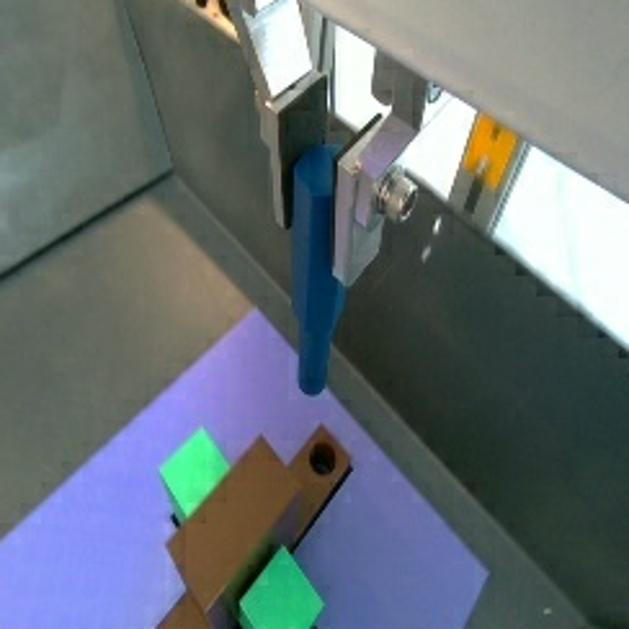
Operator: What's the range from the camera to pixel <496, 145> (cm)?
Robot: ~30.5 centimetres
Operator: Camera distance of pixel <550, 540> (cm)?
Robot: ~31.1 centimetres
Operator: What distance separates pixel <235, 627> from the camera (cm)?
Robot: ~23.1 centimetres
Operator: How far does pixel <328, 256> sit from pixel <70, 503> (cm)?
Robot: ~22.6 centimetres
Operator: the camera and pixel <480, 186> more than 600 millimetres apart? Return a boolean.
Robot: false
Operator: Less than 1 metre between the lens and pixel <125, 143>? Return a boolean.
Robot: true
